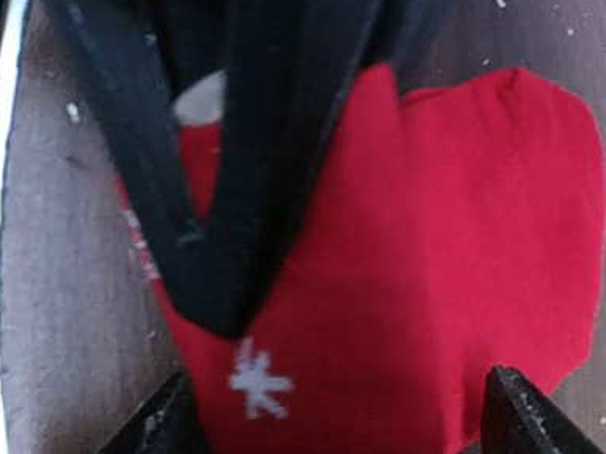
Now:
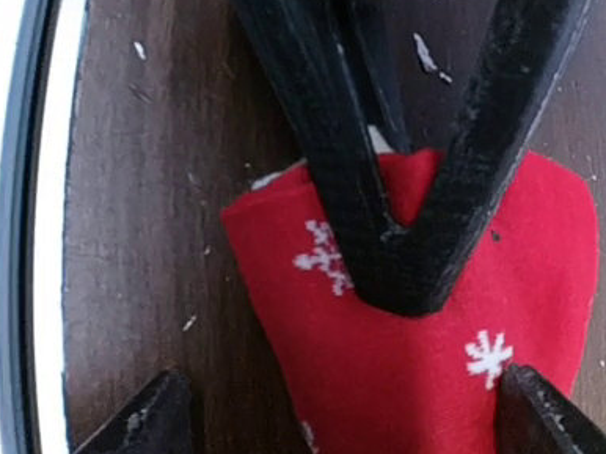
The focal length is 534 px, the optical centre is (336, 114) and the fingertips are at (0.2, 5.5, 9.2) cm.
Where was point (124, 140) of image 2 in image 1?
[59, 214]
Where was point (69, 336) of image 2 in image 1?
[13, 422]
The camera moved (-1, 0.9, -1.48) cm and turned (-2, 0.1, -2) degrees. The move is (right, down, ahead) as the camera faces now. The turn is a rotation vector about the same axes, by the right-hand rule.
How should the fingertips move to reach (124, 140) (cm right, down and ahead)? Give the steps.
In image 1: (59, 214)
Lens distortion: too large to triangulate
Depth ≈ 11.3 cm
Right of the camera ≈ -4.7 cm
Down from the camera ≈ 0.6 cm
Offset = (right, down, depth) - fingertips = (-4.7, 0.6, 11.3) - (0.2, 5.5, 9.2) = (-4.9, -4.9, 2.1) cm
Between the fingers? no
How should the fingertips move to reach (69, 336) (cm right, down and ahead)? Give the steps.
In image 1: (13, 422)
Lens distortion: too large to triangulate
Depth ≈ 9.6 cm
Right of the camera ≈ -5.6 cm
Down from the camera ≈ 4.7 cm
Offset = (right, down, depth) - fingertips = (-5.6, 4.7, 9.6) - (0.2, 5.5, 9.2) = (-5.8, -0.8, 0.4) cm
Between the fingers? no
